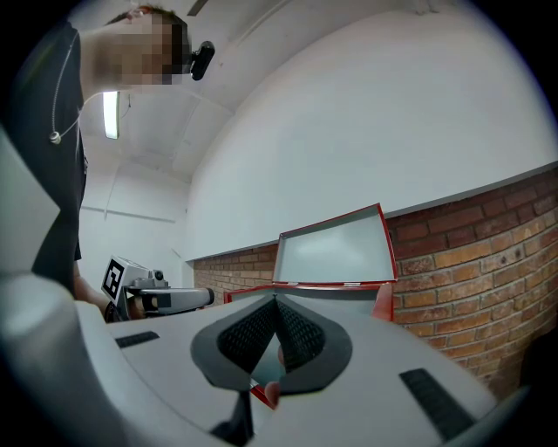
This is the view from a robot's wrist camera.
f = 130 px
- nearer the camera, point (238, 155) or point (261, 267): Point (261, 267)
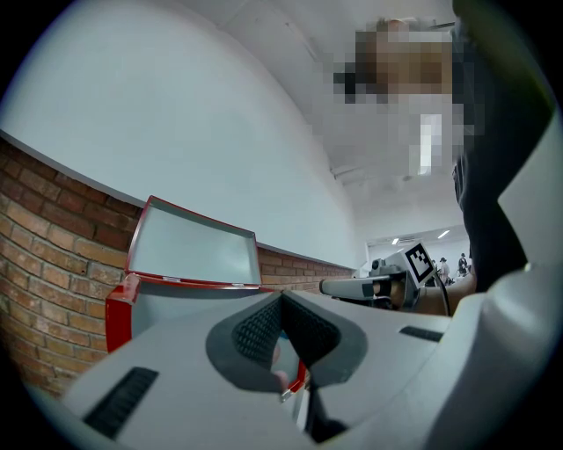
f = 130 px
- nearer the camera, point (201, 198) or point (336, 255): Point (201, 198)
